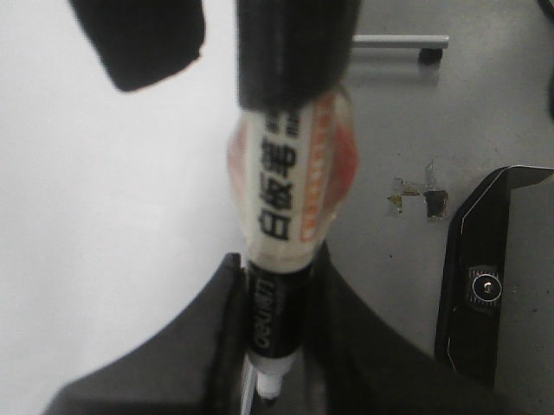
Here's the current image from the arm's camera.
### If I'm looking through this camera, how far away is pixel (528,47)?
103.3 centimeters

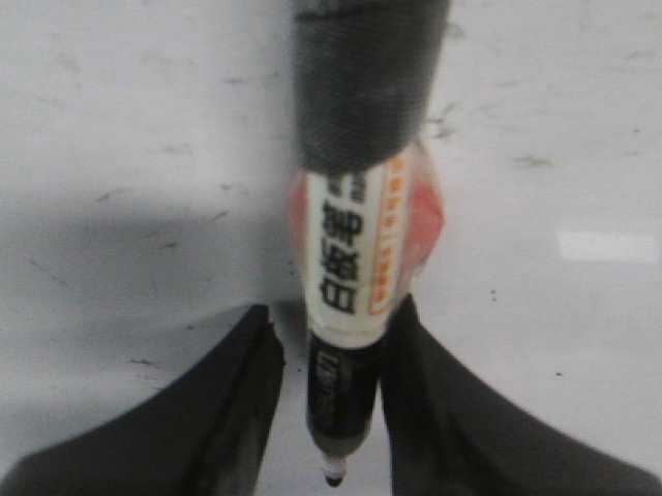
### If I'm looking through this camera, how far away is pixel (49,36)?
9.0 centimeters

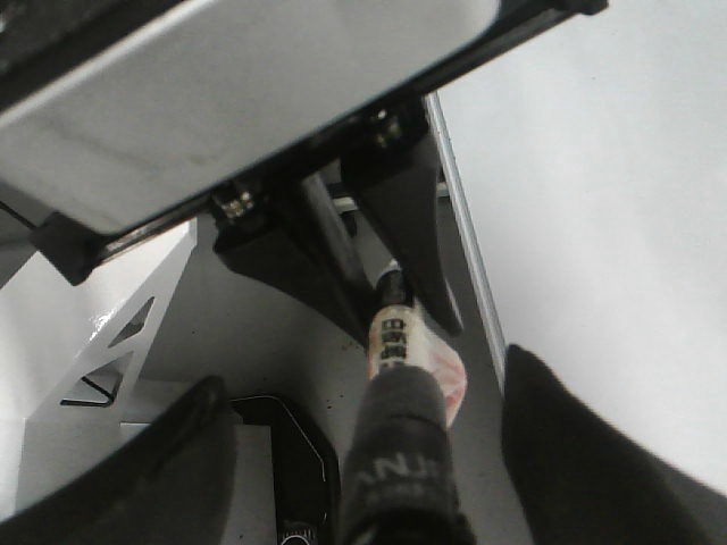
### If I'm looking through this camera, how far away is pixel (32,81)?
8.1 centimeters

